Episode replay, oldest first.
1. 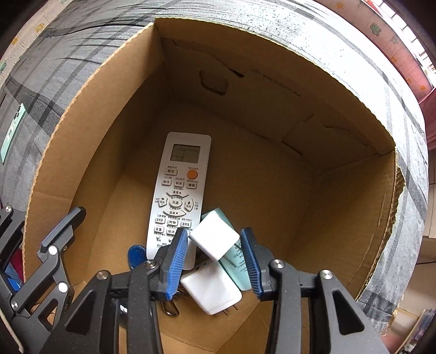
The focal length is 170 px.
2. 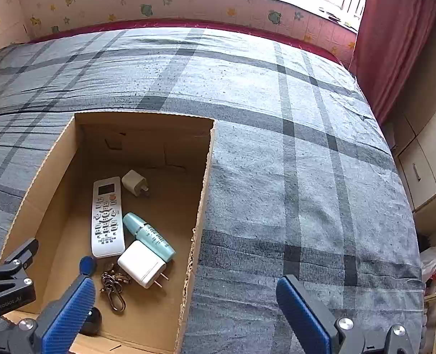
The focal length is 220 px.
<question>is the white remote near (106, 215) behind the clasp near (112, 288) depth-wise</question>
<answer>Yes.</answer>
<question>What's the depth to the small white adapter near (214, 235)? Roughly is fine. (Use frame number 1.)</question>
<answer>Roughly 12 centimetres from the viewpoint.</answer>
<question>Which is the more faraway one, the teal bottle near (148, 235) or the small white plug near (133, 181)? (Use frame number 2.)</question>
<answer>The small white plug is deeper.</answer>
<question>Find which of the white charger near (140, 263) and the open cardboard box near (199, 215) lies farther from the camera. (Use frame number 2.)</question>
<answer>The white charger is the farther one.</answer>
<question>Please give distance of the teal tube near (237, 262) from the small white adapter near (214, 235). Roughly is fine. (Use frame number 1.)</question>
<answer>Around 4 centimetres.</answer>
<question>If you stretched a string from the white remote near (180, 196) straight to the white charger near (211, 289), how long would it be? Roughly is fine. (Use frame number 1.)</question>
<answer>I'd say 9 centimetres.</answer>
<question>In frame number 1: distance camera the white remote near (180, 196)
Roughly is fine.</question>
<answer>I'd say 15 centimetres.</answer>
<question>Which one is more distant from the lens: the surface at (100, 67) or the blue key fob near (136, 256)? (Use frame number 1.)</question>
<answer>The blue key fob near (136, 256) is further away.</answer>
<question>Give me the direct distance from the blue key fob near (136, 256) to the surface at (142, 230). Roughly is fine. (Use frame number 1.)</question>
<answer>Roughly 3 centimetres.</answer>
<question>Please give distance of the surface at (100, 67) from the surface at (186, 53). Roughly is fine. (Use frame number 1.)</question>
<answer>Somewhere around 7 centimetres.</answer>
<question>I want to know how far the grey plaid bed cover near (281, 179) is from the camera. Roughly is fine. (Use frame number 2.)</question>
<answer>It's about 39 centimetres away.</answer>
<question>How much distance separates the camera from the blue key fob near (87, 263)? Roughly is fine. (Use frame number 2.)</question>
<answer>Roughly 25 centimetres from the viewpoint.</answer>
